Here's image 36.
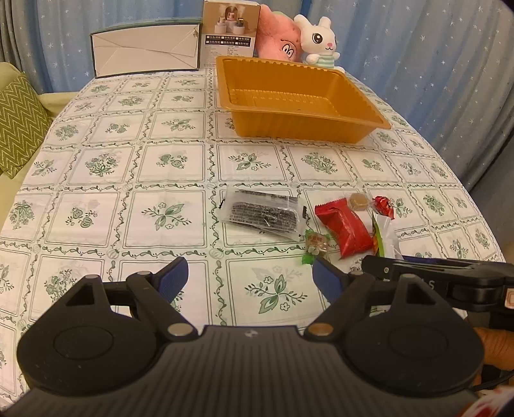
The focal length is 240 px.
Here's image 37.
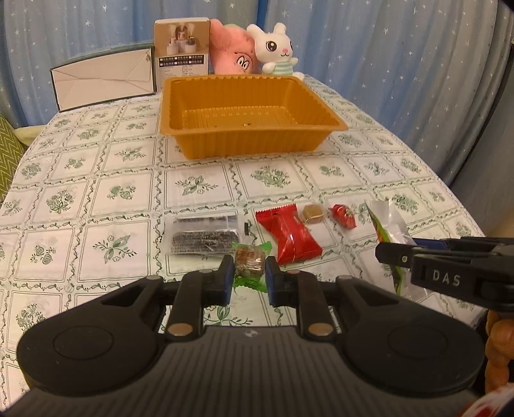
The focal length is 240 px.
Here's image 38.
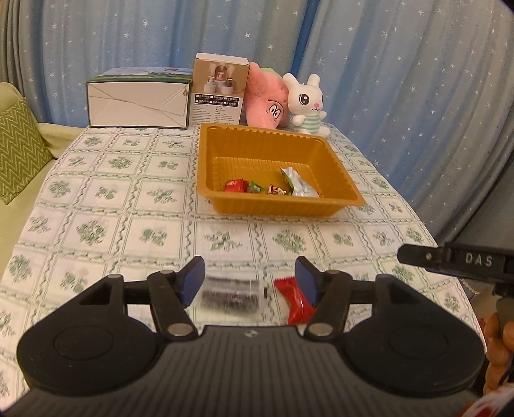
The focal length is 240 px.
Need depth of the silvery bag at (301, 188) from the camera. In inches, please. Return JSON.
{"value_in": 16.4}
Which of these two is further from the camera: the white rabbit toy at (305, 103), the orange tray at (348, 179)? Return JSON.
{"value": "white rabbit toy"}
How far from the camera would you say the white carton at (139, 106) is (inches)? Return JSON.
{"value_in": 19.8}
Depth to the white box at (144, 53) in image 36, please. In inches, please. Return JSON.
{"value_in": 17.3}
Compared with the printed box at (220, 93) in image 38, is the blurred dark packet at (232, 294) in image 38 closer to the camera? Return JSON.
{"value": true}
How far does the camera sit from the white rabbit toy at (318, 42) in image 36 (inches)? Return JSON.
{"value_in": 19.0}
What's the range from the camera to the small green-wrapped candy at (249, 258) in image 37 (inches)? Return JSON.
{"value_in": 5.7}
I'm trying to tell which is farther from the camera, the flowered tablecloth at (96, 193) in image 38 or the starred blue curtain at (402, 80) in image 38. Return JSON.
{"value": "starred blue curtain"}
